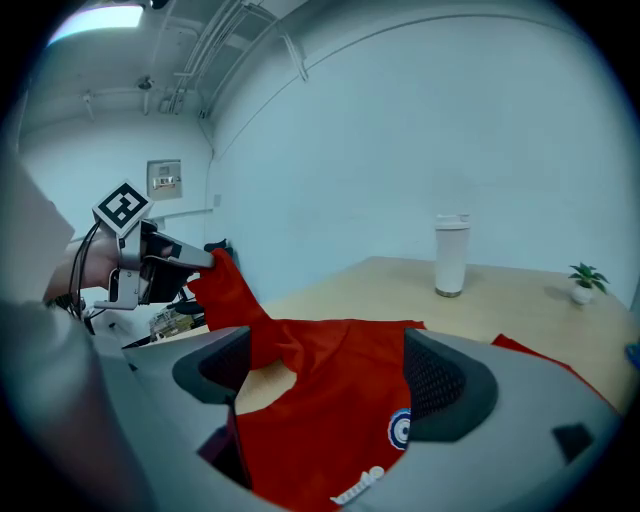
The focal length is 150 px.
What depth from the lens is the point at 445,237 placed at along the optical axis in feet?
0.904

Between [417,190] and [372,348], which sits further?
[417,190]

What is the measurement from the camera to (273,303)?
1.430 ft

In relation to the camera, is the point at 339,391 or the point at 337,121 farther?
the point at 337,121

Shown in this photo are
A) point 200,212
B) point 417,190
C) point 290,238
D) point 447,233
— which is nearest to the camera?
point 447,233

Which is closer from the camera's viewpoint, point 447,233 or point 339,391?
point 339,391

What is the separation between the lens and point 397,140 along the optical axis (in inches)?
22.19

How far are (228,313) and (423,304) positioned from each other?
0.384 m

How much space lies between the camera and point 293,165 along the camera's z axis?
0.946 m

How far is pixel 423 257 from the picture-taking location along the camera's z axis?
0.640 metres

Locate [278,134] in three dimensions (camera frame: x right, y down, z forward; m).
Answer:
(-0.318, -0.913, 0.947)

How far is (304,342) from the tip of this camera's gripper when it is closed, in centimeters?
16.5

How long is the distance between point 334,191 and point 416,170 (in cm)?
44.1

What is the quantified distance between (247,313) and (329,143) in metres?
0.934

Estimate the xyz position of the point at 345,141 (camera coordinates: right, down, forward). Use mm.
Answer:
(136, -618, 706)

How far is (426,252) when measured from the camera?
2.062 feet

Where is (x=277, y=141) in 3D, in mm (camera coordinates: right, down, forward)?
(-327, -864, 971)

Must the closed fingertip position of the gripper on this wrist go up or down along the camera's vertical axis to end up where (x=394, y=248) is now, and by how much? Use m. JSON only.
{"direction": "up", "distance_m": 0.086}

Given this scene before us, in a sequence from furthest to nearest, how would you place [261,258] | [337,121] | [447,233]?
[261,258] → [337,121] → [447,233]

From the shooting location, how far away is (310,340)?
0.808 feet

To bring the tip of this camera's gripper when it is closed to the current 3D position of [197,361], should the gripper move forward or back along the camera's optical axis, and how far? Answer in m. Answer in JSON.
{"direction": "back", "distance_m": 0.057}

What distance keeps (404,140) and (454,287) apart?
66.3cm

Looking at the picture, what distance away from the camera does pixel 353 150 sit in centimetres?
69.9

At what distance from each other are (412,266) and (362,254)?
0.318 meters

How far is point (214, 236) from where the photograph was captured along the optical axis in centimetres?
182.6

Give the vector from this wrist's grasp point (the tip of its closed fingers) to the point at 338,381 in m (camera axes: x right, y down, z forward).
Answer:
(0.030, 0.106, 0.050)

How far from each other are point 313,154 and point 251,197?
2.519ft
